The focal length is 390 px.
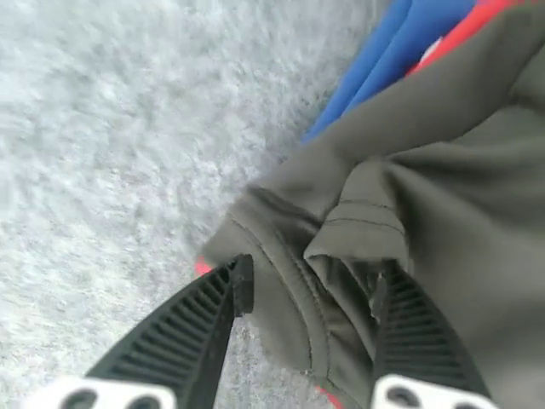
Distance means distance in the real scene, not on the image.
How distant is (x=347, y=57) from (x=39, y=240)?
183 millimetres

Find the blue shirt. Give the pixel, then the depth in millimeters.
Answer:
(384,60), 158 millimeters

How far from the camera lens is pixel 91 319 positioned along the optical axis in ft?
0.743

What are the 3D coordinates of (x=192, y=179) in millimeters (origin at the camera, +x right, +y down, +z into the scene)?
(-39, -11, 193)

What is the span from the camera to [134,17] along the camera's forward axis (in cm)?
16.6

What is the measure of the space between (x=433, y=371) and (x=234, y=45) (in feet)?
0.477

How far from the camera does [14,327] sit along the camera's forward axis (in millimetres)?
230

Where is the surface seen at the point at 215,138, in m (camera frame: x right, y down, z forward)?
(-0.026, -0.030, 0.185)

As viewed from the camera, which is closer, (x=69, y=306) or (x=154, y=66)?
(x=154, y=66)

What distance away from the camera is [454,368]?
0.261ft

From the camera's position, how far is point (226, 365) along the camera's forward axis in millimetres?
236

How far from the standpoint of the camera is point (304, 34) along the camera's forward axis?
167 millimetres

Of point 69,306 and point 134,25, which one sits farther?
point 69,306

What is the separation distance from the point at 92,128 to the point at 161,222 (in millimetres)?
57

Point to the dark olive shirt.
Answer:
[425, 187]

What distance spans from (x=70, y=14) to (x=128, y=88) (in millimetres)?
37

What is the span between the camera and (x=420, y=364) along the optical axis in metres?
0.081

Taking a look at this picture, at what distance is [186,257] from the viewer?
0.209m

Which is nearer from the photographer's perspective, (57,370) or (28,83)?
(28,83)
